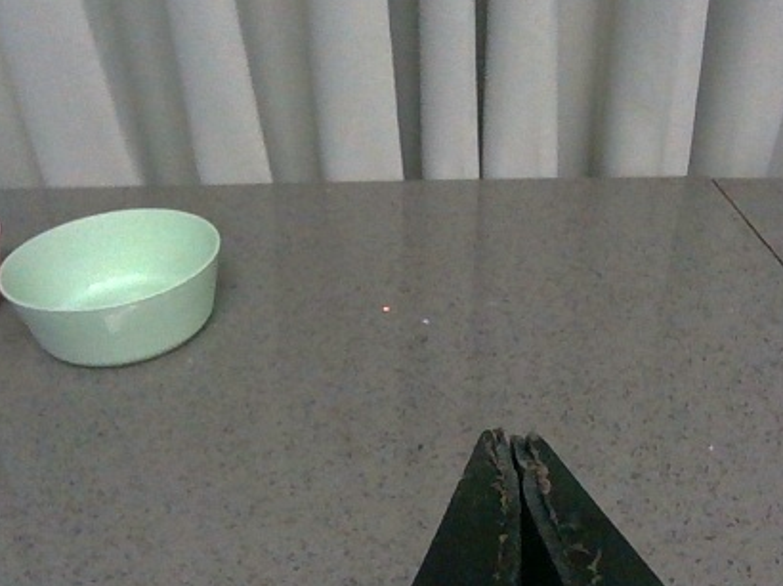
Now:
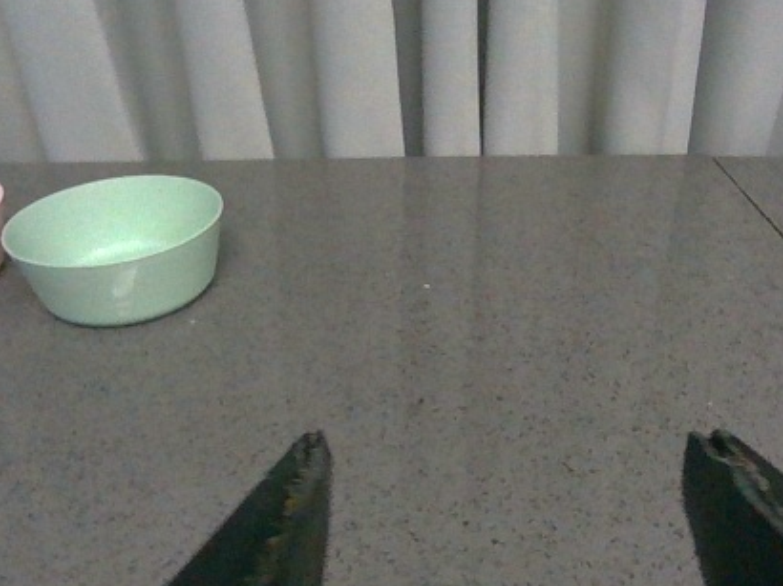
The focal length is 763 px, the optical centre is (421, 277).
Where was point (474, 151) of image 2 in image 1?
[473, 174]
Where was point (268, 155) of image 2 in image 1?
[266, 179]
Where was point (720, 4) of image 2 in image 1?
[720, 25]
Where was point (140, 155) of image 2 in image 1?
[138, 180]
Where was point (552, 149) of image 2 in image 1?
[552, 172]
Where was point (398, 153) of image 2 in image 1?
[396, 177]
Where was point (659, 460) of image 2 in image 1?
[659, 511]
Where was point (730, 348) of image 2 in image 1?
[731, 387]
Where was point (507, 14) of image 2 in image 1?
[505, 37]
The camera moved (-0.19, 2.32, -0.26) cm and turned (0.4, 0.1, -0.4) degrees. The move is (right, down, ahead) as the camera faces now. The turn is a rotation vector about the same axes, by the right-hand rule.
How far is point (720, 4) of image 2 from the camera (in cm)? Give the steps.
Same point in image 1: (720, 25)
Lens distortion: small
With the camera's turn undone = (720, 25) rotated by (-0.4, -0.1, 0.4) degrees = (720, 33)
Shift in y = 33 − 4 = 29 px
Pixels from centre = 33 − 277 = -244 px
Depth = (focal length × move down − pixels from centre × move ahead) ÷ shift = (763 × 2.32 − (-244) × (-0.26)) ÷ 29 = (1770.16 − 63.44) ÷ 29 = 1706.72 ÷ 29 = 58.9 cm
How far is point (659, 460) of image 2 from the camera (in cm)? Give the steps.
Same point in image 1: (659, 511)
Lens distortion: small
With the camera's turn undone = (659, 511) rotated by (-0.4, -0.1, 0.4) degrees = (656, 518)
Shift in y = 518 − 460 = 58 px
Pixels from centre = 518 − 277 = 241 px
Depth = (focal length × move down − pixels from centre × move ahead) ÷ shift = (763 × 2.32 − 241 × (-0.26)) ÷ 58 = (1770.16 − (-62.66)) ÷ 58 = 1832.82 ÷ 58 = 31.6 cm
